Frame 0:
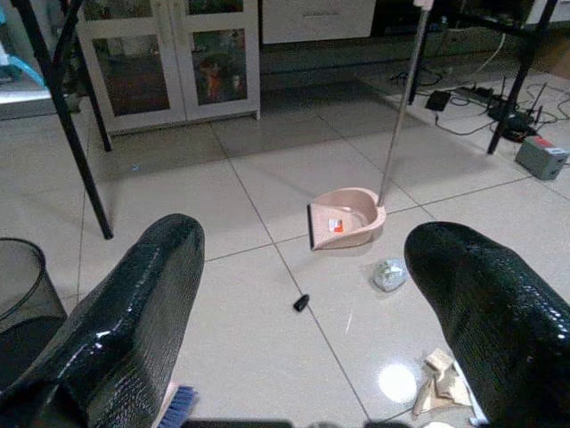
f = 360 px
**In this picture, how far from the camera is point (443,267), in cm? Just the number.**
8.6

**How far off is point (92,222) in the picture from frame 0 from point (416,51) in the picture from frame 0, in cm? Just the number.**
102.7

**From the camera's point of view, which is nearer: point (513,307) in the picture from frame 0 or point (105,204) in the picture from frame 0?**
point (513,307) in the picture from frame 0

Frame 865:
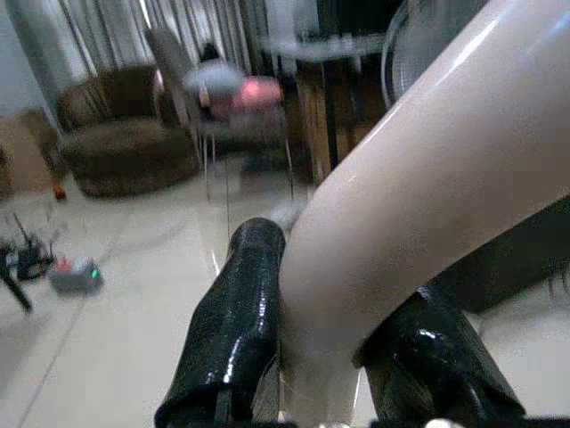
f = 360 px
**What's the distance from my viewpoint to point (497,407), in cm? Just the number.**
6.0

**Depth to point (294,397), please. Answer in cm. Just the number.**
7.8

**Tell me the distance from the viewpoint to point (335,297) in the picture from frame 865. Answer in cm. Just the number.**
6.0

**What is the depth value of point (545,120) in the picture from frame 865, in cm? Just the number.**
6.1

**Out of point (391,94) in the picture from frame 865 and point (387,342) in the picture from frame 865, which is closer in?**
point (387,342) in the picture from frame 865

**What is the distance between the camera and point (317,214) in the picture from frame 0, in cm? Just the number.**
115.6

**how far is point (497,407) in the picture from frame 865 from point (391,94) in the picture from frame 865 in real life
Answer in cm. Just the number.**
86.2

